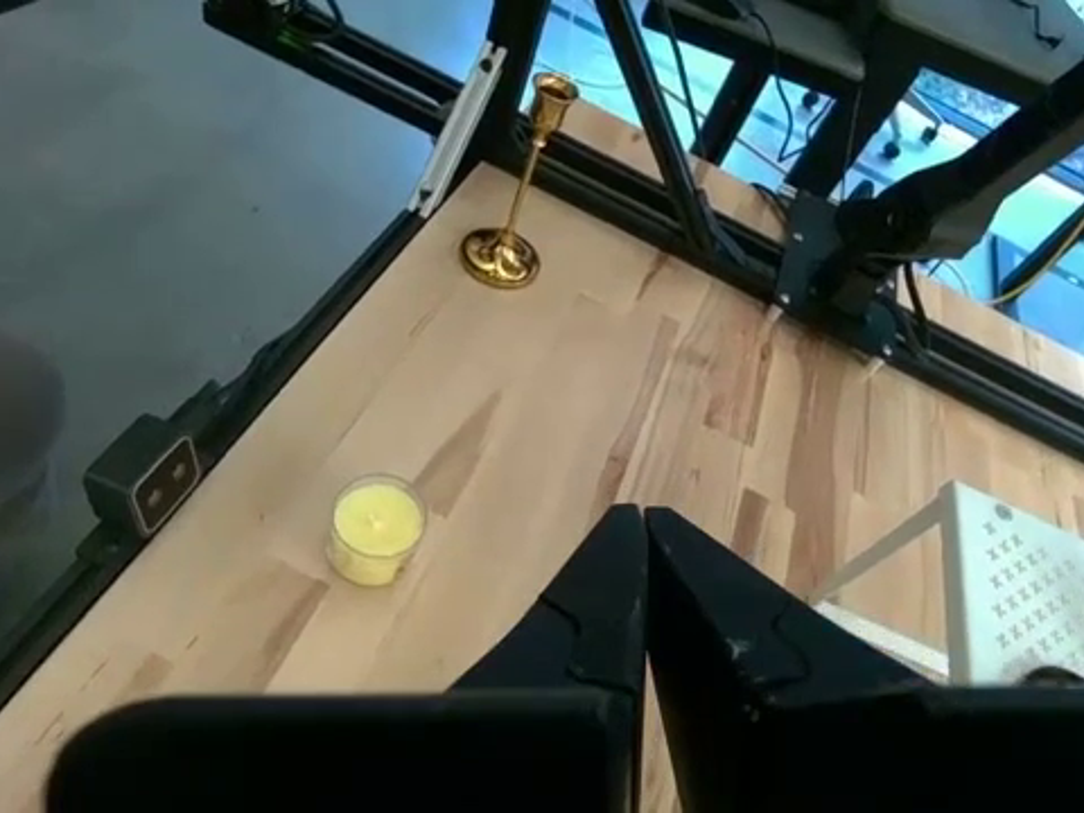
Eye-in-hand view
Determine the physical width of the yellow candle jar. I need it in inches. Answer: 1.9
Depth of the yellow candle jar from the viewer, in inches? Answer: 15.7
